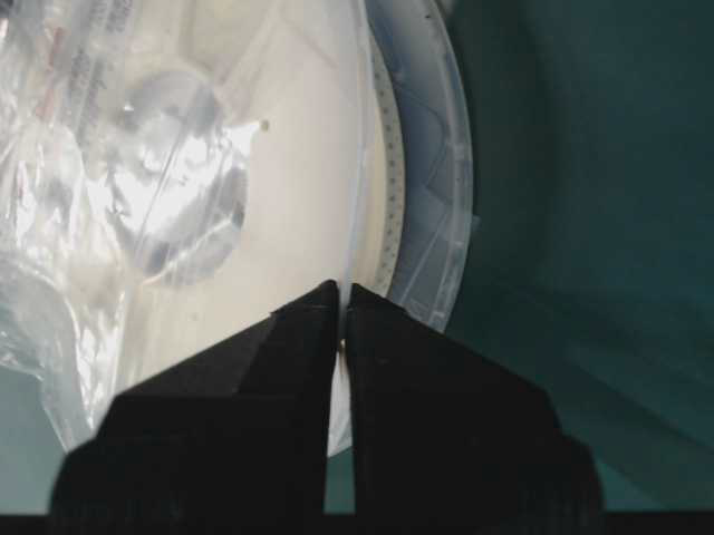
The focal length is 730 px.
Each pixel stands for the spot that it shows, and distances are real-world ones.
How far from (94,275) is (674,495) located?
0.17 meters

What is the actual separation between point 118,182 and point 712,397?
162 mm

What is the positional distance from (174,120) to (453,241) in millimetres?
83

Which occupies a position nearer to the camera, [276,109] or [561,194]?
[561,194]

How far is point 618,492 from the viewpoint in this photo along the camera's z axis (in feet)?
0.47

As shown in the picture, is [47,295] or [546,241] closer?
[546,241]

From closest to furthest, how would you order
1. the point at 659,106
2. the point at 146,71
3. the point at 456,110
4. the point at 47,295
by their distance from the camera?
the point at 659,106
the point at 456,110
the point at 146,71
the point at 47,295

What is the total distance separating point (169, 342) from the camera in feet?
0.69

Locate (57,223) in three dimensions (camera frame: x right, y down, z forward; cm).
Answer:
(-9.4, -1.7, 23.0)

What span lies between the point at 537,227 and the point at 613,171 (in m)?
0.02

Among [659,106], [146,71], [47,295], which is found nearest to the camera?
[659,106]

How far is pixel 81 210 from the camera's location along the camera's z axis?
0.22 meters

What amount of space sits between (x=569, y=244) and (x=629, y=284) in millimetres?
14

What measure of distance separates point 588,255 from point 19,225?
187mm

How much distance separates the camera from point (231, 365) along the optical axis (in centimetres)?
9.5

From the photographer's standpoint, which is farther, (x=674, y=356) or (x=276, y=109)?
(x=276, y=109)

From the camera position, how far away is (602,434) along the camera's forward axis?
0.14 metres

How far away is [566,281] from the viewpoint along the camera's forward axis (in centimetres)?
14.5

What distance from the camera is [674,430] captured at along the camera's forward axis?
0.14 m

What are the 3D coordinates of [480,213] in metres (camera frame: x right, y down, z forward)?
(0.028, -0.014, 0.159)

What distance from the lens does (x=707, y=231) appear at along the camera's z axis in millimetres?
128

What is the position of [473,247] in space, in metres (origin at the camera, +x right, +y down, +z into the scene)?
(0.027, -0.007, 0.162)

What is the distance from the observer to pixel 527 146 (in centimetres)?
14.5
